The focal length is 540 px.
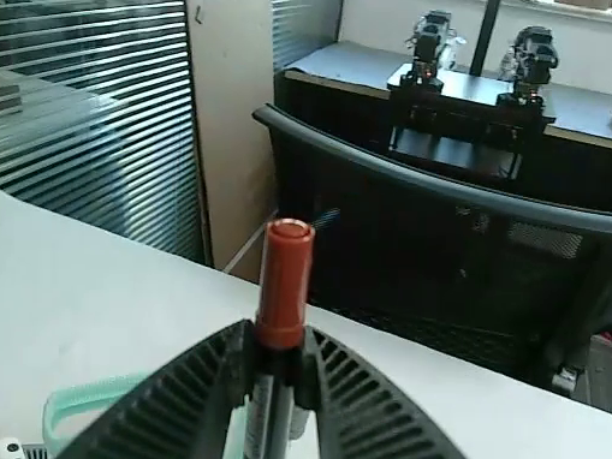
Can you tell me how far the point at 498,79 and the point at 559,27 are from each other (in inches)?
19.22

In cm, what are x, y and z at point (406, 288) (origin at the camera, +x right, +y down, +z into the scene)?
(13.5, 8.0, 72.3)

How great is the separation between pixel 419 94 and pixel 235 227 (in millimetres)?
528

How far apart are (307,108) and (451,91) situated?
0.482 meters

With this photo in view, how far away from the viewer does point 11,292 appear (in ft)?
1.933

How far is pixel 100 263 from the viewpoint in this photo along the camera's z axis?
0.650 m

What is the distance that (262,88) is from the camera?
132.1cm

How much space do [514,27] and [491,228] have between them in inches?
50.49

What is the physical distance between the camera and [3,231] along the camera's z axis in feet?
2.239

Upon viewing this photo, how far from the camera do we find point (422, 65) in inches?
42.87

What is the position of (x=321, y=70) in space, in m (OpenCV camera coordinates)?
(0.041, -0.416, 1.436)

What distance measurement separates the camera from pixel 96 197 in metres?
1.037

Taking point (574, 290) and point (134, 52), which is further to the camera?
point (134, 52)

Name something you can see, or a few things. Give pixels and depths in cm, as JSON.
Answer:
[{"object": "dark chair", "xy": [462, 261], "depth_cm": 65.1}]

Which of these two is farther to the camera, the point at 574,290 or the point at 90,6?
the point at 90,6

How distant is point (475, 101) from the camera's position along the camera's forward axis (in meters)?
1.091

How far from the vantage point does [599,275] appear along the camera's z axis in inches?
23.15

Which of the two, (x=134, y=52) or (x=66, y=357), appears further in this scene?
(x=134, y=52)
